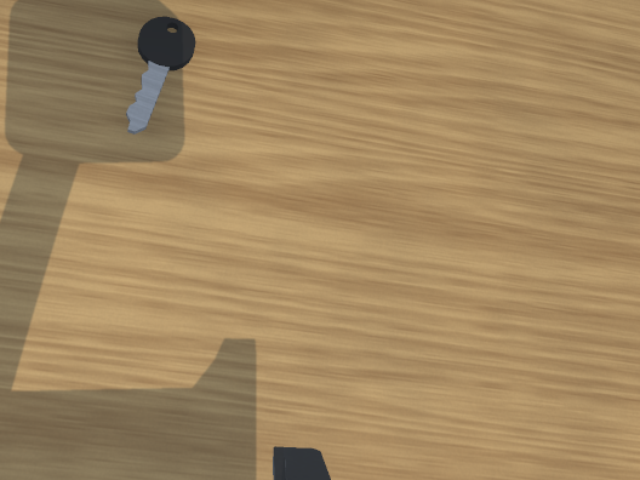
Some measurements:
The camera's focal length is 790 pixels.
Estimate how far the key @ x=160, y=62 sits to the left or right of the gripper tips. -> 0.2 inches right
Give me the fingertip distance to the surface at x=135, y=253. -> 3.4 inches
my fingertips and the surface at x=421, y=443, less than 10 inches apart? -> Yes
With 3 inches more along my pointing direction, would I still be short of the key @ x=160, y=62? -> Yes
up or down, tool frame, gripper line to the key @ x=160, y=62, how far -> 2.0 inches up
